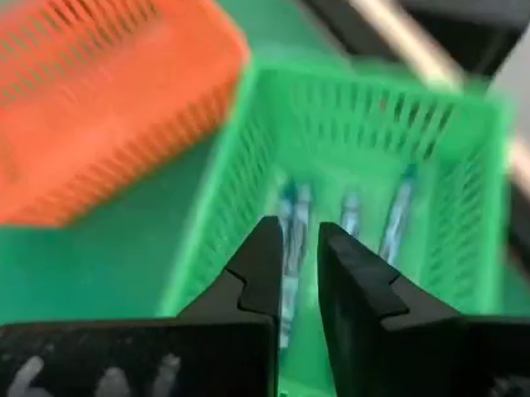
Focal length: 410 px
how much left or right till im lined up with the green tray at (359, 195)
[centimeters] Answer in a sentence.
The left-right offset of the green tray at (359, 195) with respect to the end effector is 4 cm right.
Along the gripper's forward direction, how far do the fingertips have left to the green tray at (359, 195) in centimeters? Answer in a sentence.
Along where the gripper points, the separation between its tips and the green tray at (359, 195) is 11 cm.
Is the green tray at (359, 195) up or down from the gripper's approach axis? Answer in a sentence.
In the gripper frame, pointing straight at the green tray at (359, 195) requires the gripper to move down.
